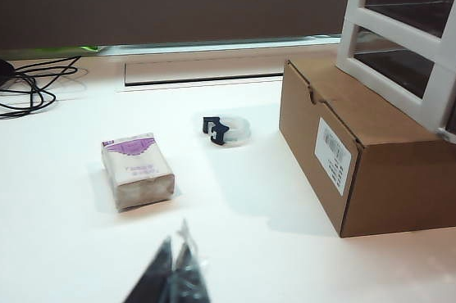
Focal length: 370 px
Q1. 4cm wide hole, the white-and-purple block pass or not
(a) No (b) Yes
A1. a

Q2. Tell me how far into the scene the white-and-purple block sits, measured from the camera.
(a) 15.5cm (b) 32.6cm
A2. b

